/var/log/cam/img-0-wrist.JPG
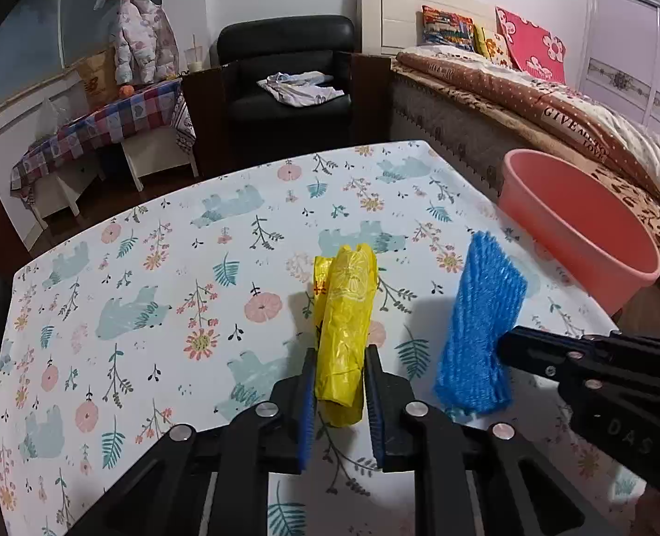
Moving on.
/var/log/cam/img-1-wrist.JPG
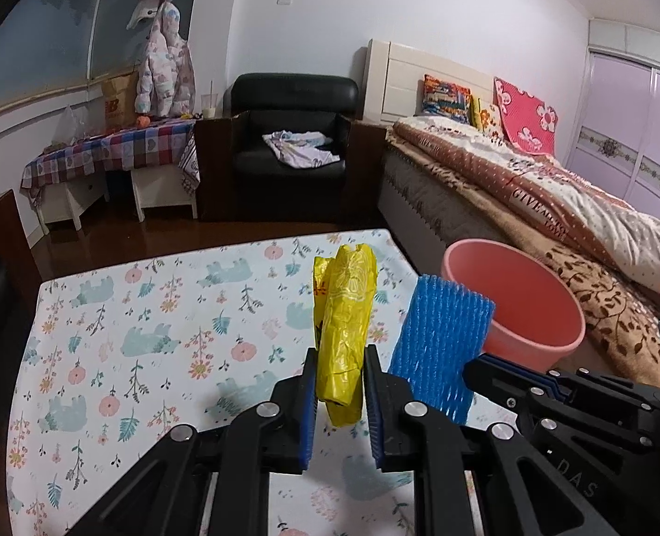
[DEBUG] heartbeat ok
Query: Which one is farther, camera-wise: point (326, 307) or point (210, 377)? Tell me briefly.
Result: Point (210, 377) is deeper.
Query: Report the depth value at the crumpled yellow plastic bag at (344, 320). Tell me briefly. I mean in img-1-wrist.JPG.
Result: 11.6 cm.
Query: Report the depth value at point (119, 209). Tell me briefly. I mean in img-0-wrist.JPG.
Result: I'd say 119.0 cm.
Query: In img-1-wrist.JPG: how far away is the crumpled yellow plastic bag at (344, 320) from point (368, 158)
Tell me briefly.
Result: Roughly 132.0 cm in a straight line.
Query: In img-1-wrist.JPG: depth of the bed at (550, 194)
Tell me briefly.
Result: Roughly 53.0 cm.
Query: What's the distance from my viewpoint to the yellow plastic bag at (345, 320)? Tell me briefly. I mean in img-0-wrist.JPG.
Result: Estimated at 11.6 cm.
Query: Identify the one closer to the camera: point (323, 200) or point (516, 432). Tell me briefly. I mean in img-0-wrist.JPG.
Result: Point (516, 432).
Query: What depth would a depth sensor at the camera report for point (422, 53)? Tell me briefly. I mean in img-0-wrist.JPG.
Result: That's 97.8 cm.
